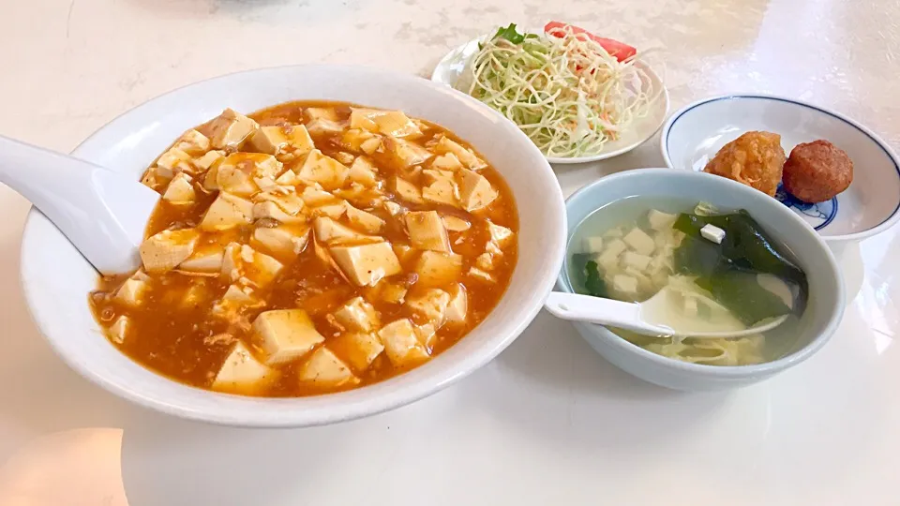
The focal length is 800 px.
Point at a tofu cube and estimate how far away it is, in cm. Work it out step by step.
Location: (285, 334)
Endpoints: (253, 334), (324, 338)
Size in the image = √((324 - 253)² + (338 - 334)²) = 71 px
Real size ≈ 2.7 cm
Depth = focal length × real size / size in the image = 800 × 2.7 / 71 = 30.4 cm
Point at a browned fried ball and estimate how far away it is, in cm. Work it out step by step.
Location: (751, 161)
Endpoints: (706, 164), (784, 160)
Size in the image = √((784 - 706)² + (164 - 160)²) = 78 px
Real size ≈ 4.4 cm
Depth = focal length × real size / size in the image = 800 × 4.4 / 78 = 45.1 cm
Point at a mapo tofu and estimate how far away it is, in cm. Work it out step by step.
Location: (311, 252)
Endpoints: (90, 301), (514, 207)
Size in the image = √((514 - 90)² + (301 - 207)²) = 434 px
Real size ≈ 17.9 cm
Depth = focal length × real size / size in the image = 800 × 17.9 / 434 = 33.0 cm
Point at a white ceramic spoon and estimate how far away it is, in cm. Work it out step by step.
Location: (649, 317)
Endpoints: (544, 304), (780, 324)
Size in the image = √((780 - 544)² + (324 - 304)²) = 237 px
Real size ≈ 10.4 cm
Depth = focal length × real size / size in the image = 800 × 10.4 / 237 = 35.1 cm
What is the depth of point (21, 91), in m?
0.512
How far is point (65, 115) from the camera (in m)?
0.496
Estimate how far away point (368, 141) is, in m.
0.381
